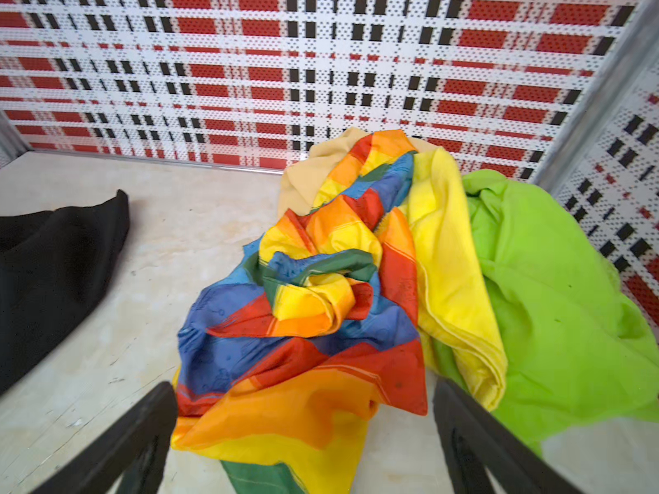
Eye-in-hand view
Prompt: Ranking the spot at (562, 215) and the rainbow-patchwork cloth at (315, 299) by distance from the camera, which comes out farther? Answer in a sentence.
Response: Between the spot at (562, 215) and the rainbow-patchwork cloth at (315, 299), the one lying at greater depth is the spot at (562, 215).

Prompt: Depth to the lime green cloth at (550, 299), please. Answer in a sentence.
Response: From the lens, the lime green cloth at (550, 299) is about 10 inches away.

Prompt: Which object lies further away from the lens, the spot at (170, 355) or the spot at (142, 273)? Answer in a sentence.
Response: Out of the spot at (170, 355) and the spot at (142, 273), the one further from the camera is the spot at (142, 273).

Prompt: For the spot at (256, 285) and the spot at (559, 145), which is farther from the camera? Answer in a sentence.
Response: As for the spot at (256, 285) and the spot at (559, 145), the farther away is the spot at (559, 145).

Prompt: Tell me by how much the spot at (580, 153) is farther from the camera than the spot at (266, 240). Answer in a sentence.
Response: Relative to the spot at (266, 240), the spot at (580, 153) is further back by 5 inches.

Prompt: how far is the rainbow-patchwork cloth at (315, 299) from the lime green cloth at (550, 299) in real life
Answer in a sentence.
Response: A straight line from the lime green cloth at (550, 299) to the rainbow-patchwork cloth at (315, 299) would be 8 inches long.

